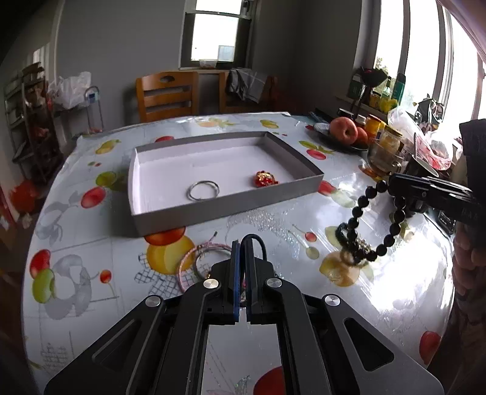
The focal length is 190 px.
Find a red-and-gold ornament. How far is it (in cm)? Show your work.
Pixel: (266, 178)
Edge pixels: (253, 180), (274, 177)
Size in the image = √((274 − 253)² + (180 − 177)²) = 21 px
Physical size ≈ 3.6 cm
Depth = focal length × physical size / size in the image = 190 × 3.6 / 21 = 32.6 cm
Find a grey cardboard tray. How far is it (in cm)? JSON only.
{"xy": [301, 188], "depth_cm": 28.1}
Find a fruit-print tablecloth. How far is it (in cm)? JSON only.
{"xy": [91, 231], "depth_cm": 19.1}
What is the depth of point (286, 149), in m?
0.370
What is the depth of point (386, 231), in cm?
25.1
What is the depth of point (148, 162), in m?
0.320
